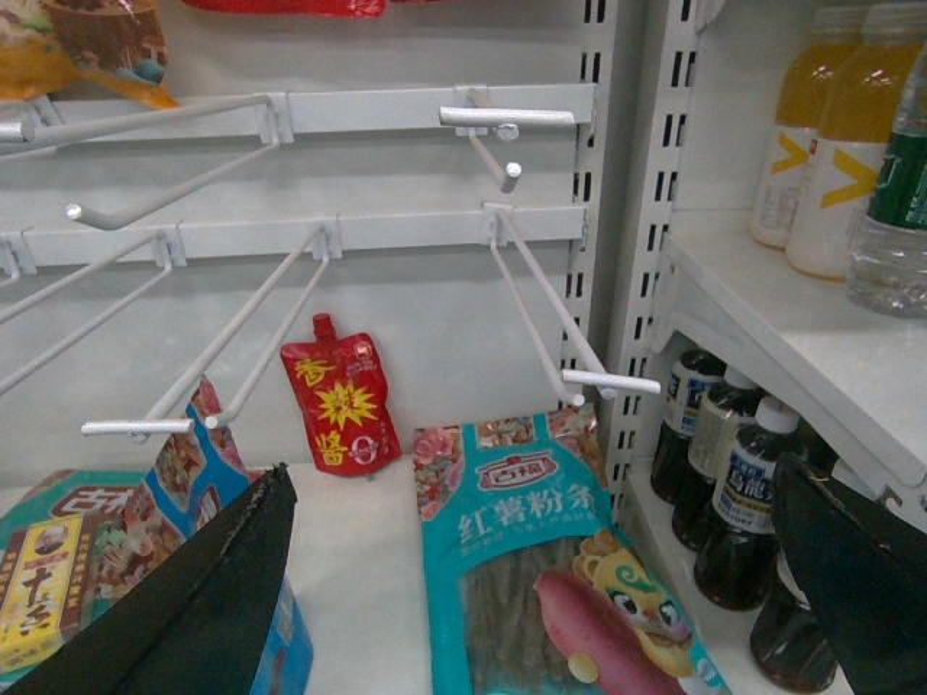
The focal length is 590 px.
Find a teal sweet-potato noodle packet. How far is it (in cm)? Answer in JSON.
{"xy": [558, 579], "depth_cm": 44.2}
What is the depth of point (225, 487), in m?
0.37
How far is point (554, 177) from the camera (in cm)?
52.0
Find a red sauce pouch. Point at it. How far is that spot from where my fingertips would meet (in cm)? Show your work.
Where the fingertips would meet: pixel (527, 496), depth: about 10.0 cm
Red sauce pouch: pixel (344, 398), depth: about 58.7 cm
Forward = object depth - fingertip depth = 58.7 - 10.0 = 48.7 cm
Right of the fingertips: about -14.2 cm
Down from the fingertips: about 1.2 cm
Straight-line distance = sqrt(forward^2 + right^2 + down^2) = sqrt(48.7^2 + (-14.2)^2 + 1.2^2) = 50.7 cm
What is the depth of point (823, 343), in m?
0.36
